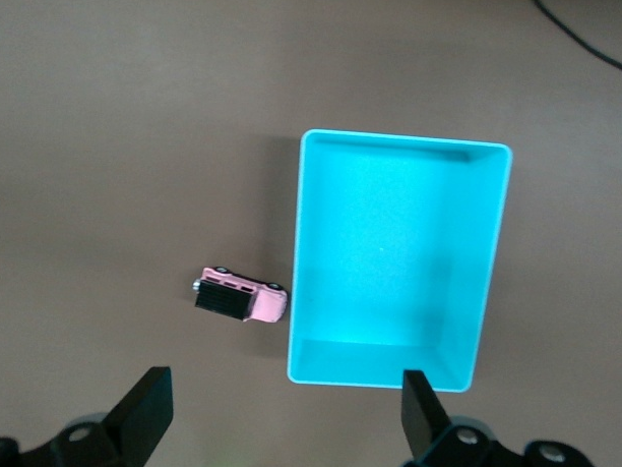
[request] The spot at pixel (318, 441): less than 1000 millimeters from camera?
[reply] Yes.
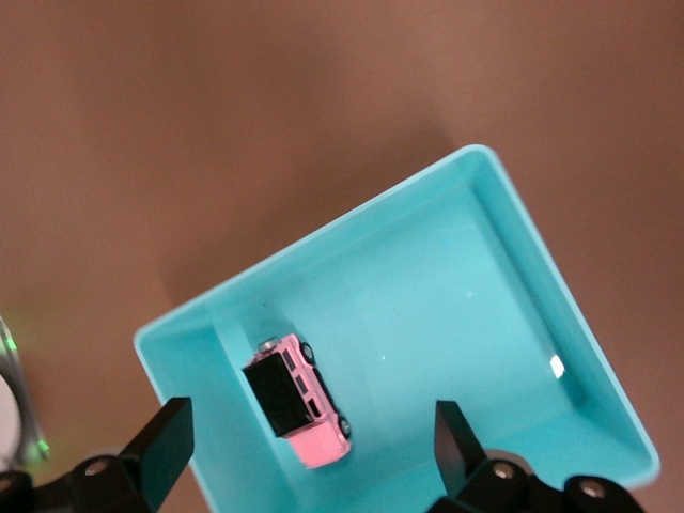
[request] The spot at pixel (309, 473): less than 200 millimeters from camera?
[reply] No.
